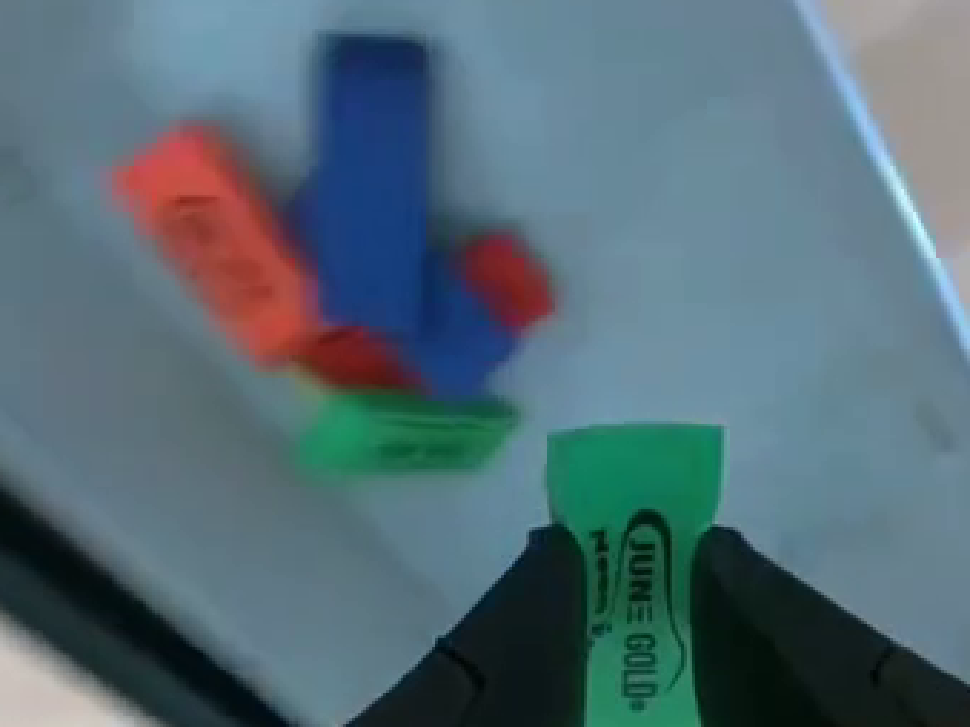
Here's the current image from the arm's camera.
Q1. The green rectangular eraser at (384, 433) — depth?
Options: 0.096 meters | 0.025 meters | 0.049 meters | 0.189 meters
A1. 0.189 meters

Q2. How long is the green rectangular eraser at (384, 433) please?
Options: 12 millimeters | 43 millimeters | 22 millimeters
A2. 43 millimeters

